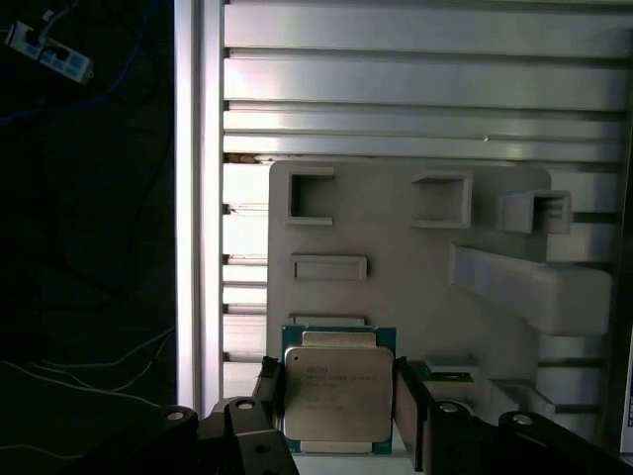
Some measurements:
Could you work out the distance between the cpu at pixel x=336, y=394 and the pale grey fixture plate at pixel x=415, y=257, in centimetres?
A straight line from the cpu at pixel x=336, y=394 to the pale grey fixture plate at pixel x=415, y=257 would be 17.4 cm long.
Depth to the rail at pixel x=188, y=198, please. (Unit: centimetres)
Along the camera's viewing axis, the rail at pixel x=188, y=198 is 30.5 cm out.
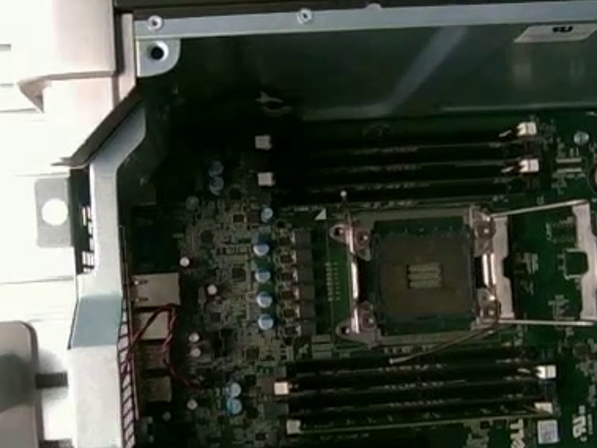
Could you work out the distance between the surface at x=426, y=276 and the socket at pixel x=419, y=276, in centimetres?
A straight line from the surface at x=426, y=276 to the socket at pixel x=419, y=276 would be 0.4 cm long.
Depth to the surface at x=426, y=276, please. (Unit: centimetres)
Along the camera's viewing axis, the surface at x=426, y=276 is 36.3 cm out.
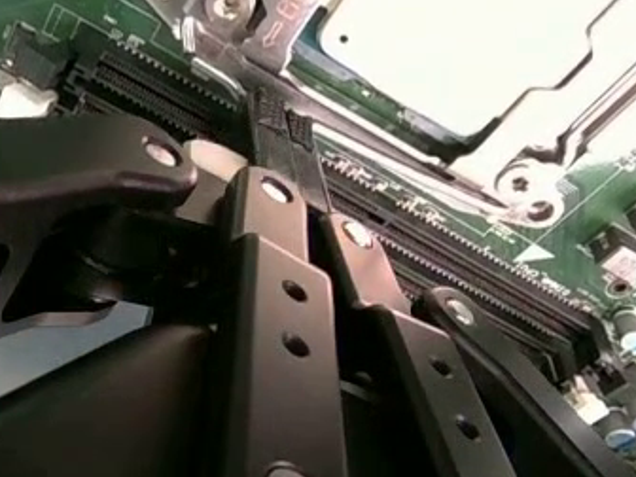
Could you work out the distance between the surface at x=76, y=127 and the surface at x=538, y=345, in centimetres?
A straight line from the surface at x=76, y=127 to the surface at x=538, y=345 would be 13.3 cm long.
Depth to the surface at x=167, y=78, please. (Unit: centimetres)
Along the camera's viewing axis, the surface at x=167, y=78 is 15.2 cm out.
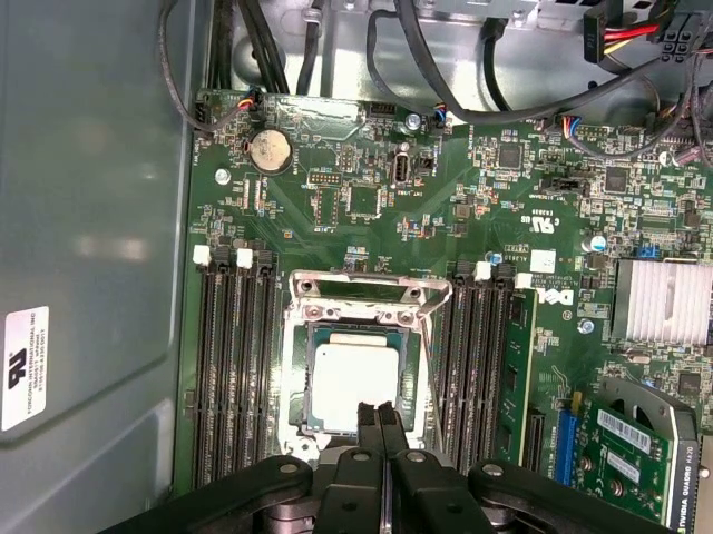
Could you work out the distance between the cpu at pixel x=354, y=387 and the metal-framed socket at pixel x=368, y=292, in centimetres?
A straight line from the cpu at pixel x=354, y=387 to the metal-framed socket at pixel x=368, y=292 would be 4.9 cm long.
Depth to the cpu at pixel x=354, y=387, please. (Unit: centimetres)
Along the camera's viewing axis, the cpu at pixel x=354, y=387 is 22.5 cm out.
